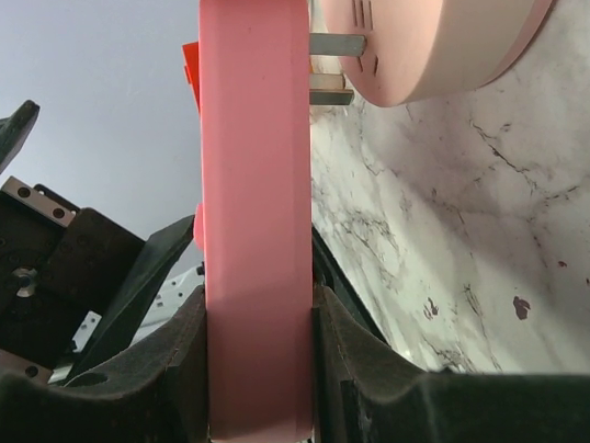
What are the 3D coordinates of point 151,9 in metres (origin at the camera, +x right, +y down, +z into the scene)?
(-0.231, -0.342, 0.699)

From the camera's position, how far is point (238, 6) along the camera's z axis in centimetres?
11.3

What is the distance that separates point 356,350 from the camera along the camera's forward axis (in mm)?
87

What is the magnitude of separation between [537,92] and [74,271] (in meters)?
0.229

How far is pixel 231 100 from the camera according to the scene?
0.114 meters

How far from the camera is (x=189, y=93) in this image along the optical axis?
75.9 cm

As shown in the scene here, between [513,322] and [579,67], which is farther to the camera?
[513,322]

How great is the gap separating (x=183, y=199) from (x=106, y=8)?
1.116 feet

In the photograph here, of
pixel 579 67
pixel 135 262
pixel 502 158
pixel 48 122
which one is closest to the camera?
pixel 579 67

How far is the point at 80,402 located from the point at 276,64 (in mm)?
94

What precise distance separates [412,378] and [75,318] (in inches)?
8.81

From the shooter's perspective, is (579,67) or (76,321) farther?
(76,321)

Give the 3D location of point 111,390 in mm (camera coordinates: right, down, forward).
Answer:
(-28, 25, 63)

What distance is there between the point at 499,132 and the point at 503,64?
0.072 ft

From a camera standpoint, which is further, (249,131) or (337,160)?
(337,160)

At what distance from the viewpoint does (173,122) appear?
0.773 metres

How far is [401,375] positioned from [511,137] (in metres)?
0.086

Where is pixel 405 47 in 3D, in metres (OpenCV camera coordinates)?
(0.028, -0.044, 0.111)

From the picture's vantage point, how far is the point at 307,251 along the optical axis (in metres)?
0.117

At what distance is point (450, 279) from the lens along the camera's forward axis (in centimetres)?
19.2

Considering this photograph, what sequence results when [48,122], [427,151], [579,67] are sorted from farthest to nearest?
[48,122], [427,151], [579,67]

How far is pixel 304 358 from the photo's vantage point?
120 mm

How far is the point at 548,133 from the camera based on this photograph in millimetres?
111
